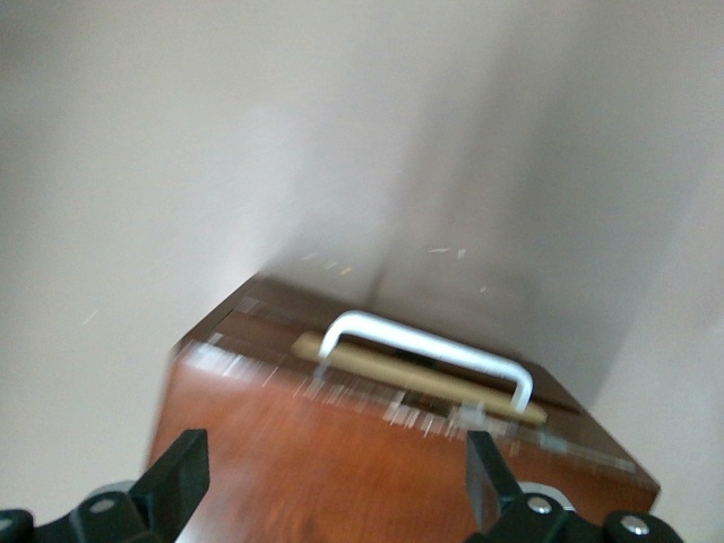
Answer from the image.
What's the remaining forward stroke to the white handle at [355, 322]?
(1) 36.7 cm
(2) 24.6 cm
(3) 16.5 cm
3

